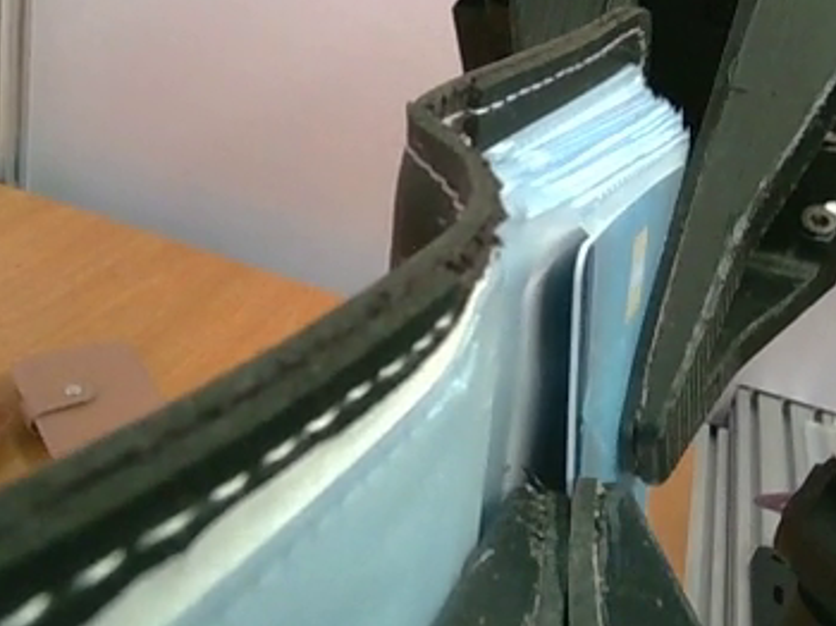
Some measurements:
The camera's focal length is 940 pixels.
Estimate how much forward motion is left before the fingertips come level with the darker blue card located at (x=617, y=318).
It's 24 mm.

